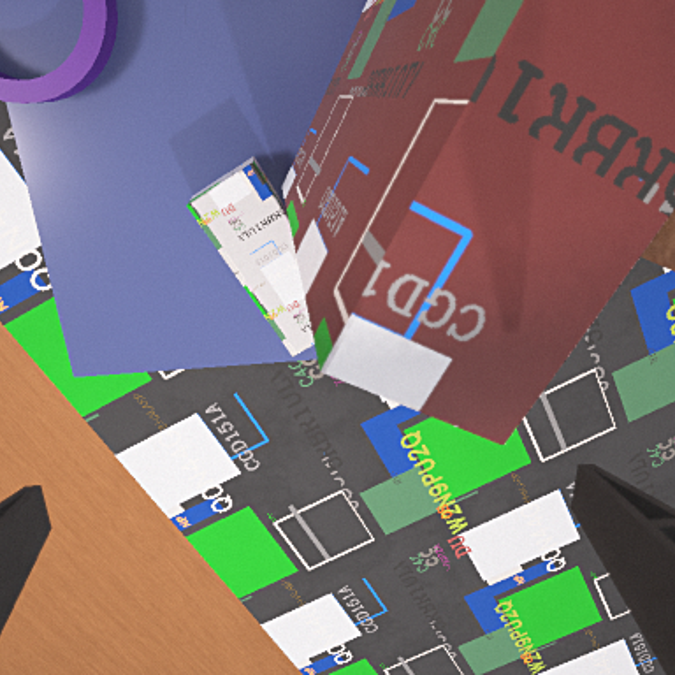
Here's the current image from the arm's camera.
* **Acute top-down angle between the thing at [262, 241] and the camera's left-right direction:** 60°
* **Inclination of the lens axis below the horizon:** 65°
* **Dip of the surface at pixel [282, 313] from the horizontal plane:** 0°
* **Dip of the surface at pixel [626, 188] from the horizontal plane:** 0°
